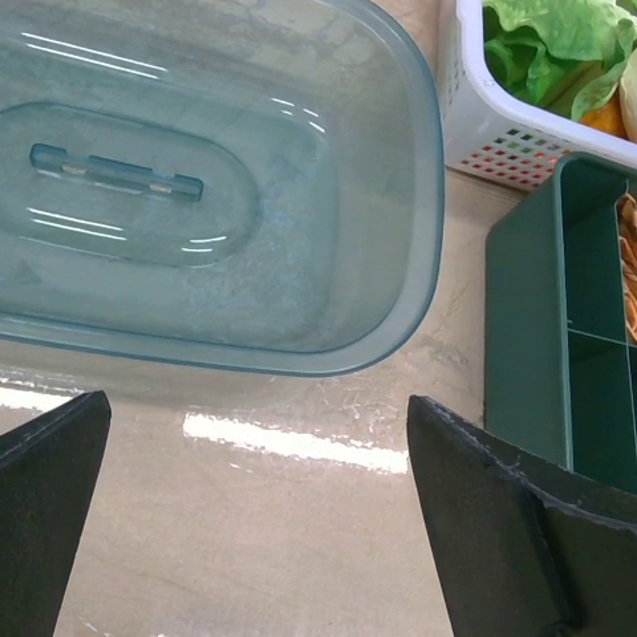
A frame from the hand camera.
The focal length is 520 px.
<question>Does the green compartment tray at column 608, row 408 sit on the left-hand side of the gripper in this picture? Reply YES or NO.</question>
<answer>NO</answer>
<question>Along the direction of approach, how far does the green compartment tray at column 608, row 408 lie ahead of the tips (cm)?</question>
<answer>8.6 cm</answer>
